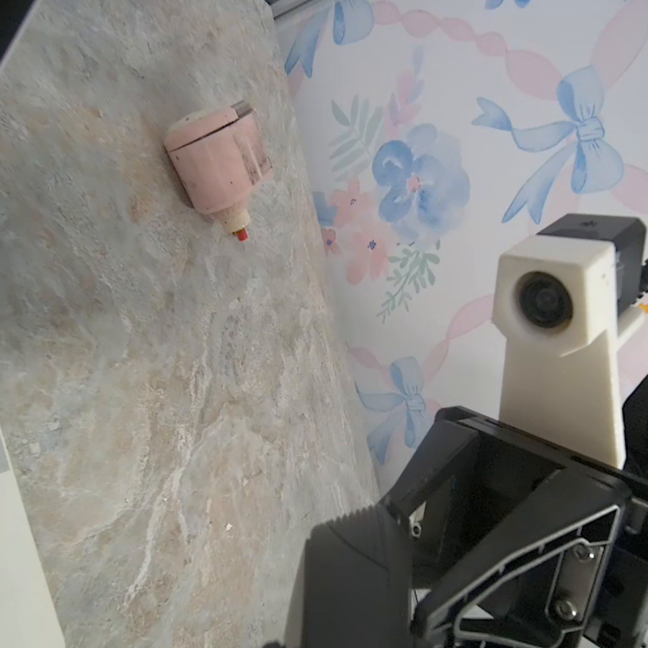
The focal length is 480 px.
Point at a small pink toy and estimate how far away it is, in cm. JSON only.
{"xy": [213, 143], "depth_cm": 37.4}
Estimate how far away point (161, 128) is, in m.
0.40
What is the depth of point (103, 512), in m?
0.28
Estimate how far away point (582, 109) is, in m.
0.63
